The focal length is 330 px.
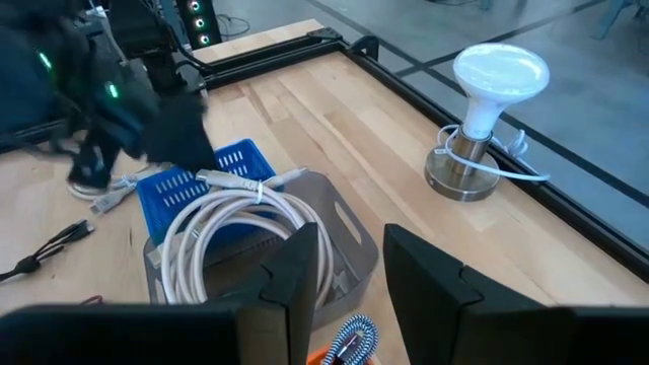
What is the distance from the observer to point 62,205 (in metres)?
0.460

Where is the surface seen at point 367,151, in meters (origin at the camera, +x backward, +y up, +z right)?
(-0.509, 0.045, 0.068)

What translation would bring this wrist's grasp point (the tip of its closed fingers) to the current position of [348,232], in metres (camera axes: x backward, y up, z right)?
(-0.256, -0.039, 0.017)

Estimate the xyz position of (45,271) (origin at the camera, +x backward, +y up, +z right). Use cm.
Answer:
(-39.1, -10.8, -33.2)

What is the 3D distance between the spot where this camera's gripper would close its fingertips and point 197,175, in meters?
0.234

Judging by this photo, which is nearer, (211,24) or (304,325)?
(304,325)

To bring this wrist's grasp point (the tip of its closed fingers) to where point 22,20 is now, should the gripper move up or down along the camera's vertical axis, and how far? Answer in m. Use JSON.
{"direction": "up", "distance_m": 0.126}

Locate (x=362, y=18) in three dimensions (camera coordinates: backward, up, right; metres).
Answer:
(-2.955, 1.454, 0.353)

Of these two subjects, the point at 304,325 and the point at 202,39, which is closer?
the point at 304,325

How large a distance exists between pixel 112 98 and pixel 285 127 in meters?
0.309

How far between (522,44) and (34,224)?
3015mm

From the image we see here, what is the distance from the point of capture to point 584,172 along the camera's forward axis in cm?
158.9

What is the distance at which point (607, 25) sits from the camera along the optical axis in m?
2.504

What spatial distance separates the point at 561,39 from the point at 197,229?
3154 millimetres

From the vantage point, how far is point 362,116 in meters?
0.570

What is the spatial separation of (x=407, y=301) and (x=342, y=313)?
27.4 cm

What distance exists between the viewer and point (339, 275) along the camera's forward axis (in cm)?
37.0

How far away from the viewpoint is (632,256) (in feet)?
1.170

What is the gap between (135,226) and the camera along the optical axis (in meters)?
0.429

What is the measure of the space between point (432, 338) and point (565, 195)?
0.443 meters

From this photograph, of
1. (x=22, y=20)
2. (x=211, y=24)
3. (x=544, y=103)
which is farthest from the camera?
(x=544, y=103)

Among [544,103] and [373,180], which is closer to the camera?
[373,180]

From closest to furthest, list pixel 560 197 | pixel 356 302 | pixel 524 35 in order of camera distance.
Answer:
1. pixel 356 302
2. pixel 560 197
3. pixel 524 35

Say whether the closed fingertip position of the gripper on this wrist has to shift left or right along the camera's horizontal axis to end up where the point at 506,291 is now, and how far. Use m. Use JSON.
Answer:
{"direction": "right", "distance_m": 0.025}

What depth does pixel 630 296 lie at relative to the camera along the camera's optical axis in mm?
339

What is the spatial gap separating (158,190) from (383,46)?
8.192ft

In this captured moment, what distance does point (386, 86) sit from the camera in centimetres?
62.8
